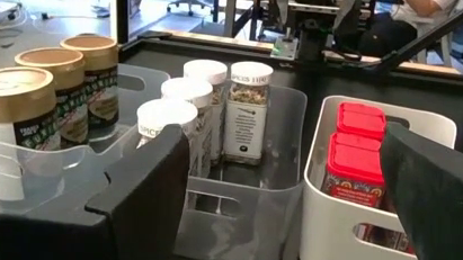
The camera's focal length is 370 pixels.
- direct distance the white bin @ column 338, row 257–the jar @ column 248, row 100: 17.3 centimeters
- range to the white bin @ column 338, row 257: 27.1 centimeters
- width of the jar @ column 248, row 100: 4.2 centimeters
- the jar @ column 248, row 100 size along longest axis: 11.1 centimeters
